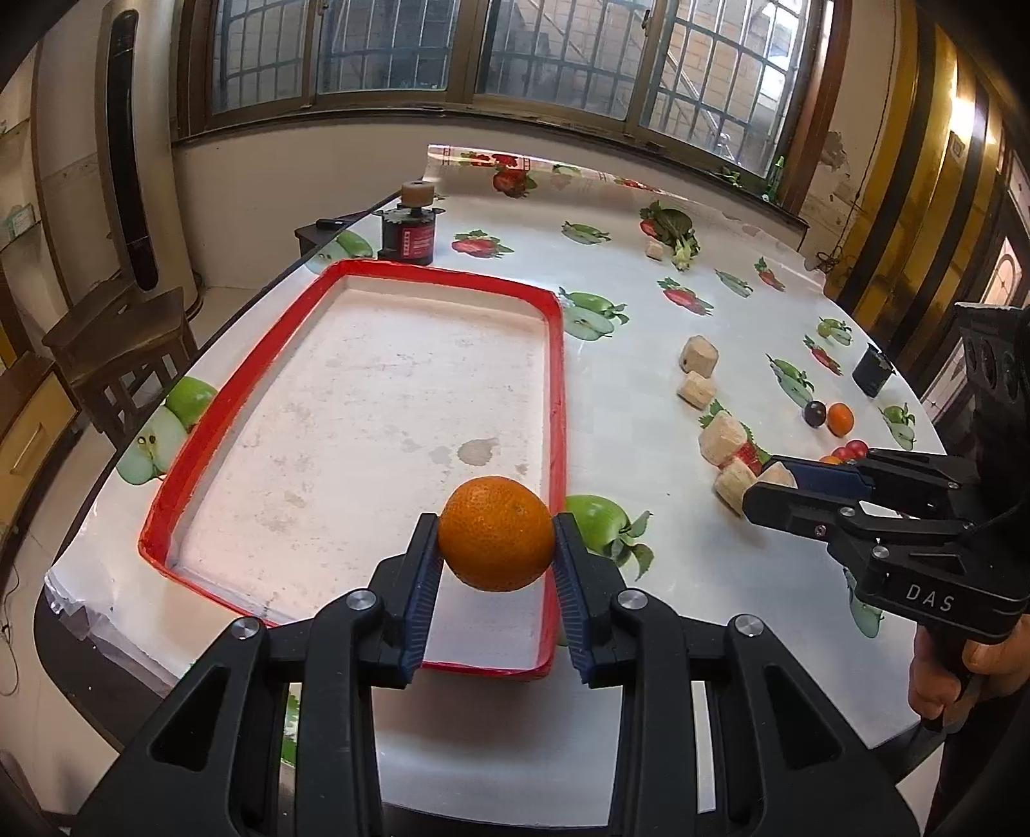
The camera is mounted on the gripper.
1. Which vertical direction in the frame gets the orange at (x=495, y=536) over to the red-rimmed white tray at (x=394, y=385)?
Up
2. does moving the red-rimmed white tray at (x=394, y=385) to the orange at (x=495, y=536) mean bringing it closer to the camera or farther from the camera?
Closer
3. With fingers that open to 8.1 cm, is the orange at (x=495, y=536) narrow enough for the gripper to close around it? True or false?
True
